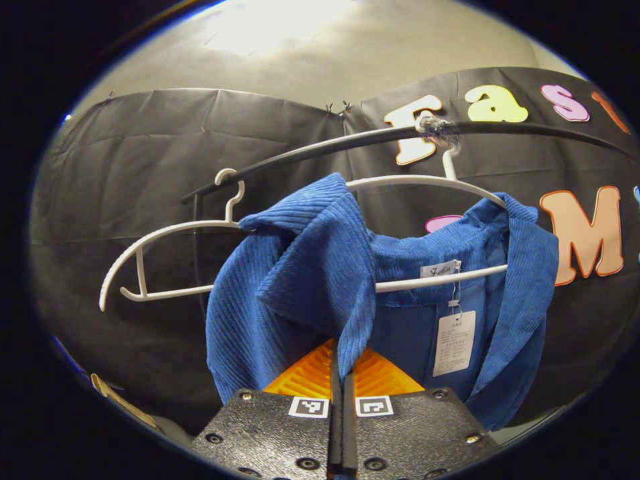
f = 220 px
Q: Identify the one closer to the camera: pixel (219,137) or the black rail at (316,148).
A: The black rail at (316,148)
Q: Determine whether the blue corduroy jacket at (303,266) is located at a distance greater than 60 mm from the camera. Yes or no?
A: Yes
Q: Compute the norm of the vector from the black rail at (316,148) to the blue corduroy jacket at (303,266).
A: 168 mm
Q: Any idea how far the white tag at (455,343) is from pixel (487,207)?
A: 165 mm
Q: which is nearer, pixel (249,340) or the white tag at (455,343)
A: Pixel (249,340)
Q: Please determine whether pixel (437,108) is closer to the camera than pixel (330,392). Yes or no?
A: No
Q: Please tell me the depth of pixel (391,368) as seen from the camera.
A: 89 mm
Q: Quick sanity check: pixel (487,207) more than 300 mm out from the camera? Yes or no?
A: No
